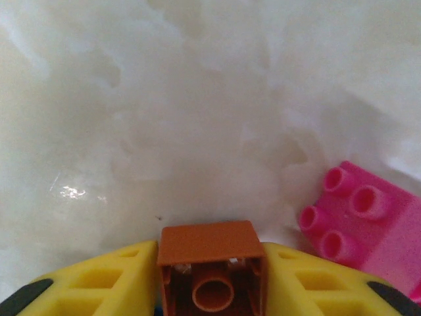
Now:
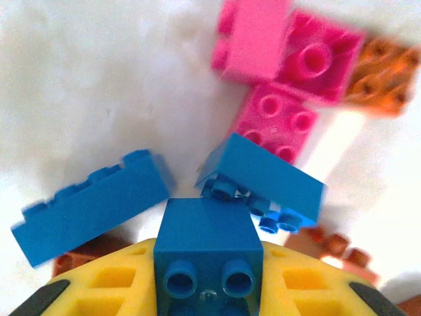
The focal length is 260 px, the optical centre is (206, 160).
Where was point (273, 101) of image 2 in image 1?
hidden
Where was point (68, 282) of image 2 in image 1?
on the gripper
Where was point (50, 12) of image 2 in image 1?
[129, 71]
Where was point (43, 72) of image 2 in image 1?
[90, 145]
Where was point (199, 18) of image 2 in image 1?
[320, 144]
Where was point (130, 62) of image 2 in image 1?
[213, 168]
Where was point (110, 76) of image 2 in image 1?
[180, 176]
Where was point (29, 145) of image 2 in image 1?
[42, 225]
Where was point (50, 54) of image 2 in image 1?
[109, 125]
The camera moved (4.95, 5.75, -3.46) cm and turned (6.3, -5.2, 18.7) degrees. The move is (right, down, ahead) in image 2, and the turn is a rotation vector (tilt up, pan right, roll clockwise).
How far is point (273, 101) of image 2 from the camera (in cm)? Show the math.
Same point in image 1: hidden, so can't triangulate
Estimated depth ≈ 11.1 cm
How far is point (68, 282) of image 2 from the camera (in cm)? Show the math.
Same point in image 1: it moves with the camera, so can't triangulate
Estimated depth ≈ 6.3 cm
